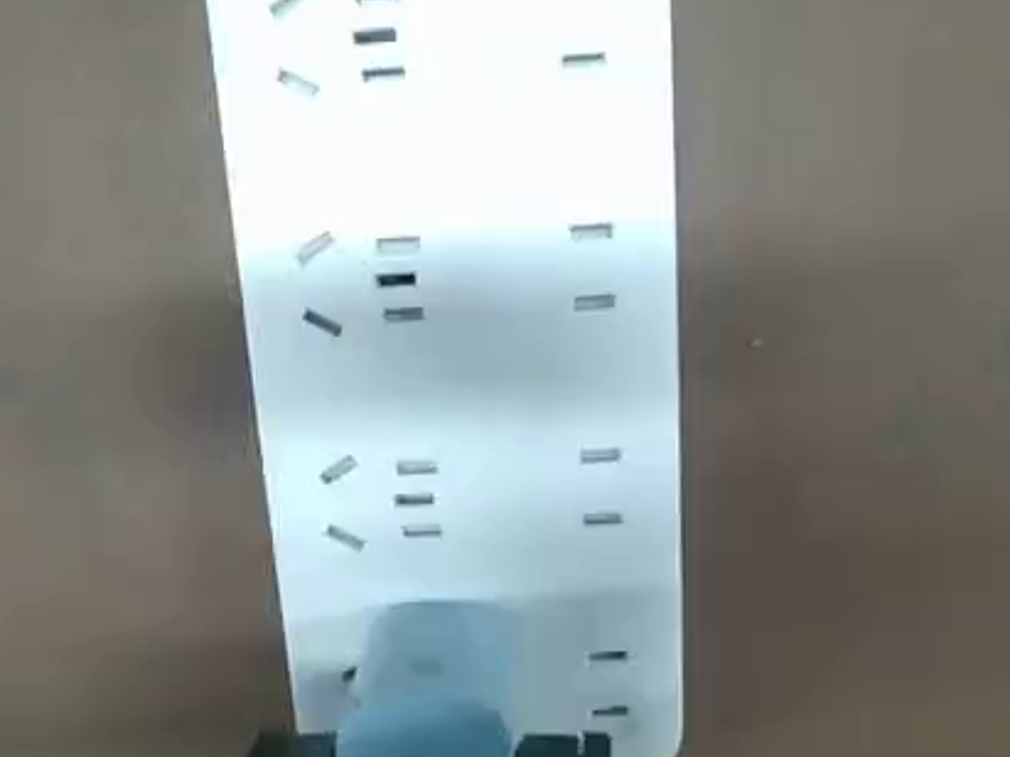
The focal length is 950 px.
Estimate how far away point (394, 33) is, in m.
0.166
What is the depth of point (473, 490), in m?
0.184
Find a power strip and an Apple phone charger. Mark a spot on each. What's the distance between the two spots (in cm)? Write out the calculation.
Power strip: at (453, 325), depth ~ 17.7 cm
Apple phone charger: at (423, 721), depth ~ 13.1 cm
Difference across the image ~ 6.2 cm
Depth difference = 17.7 - 13.1 = 4.6 cm
Distance = sqrt(difference across the image**2 + depth difference**2) = sqrt(6.2**2 + 4.6**2) = 7.7 cm
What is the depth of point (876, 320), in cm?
19.9
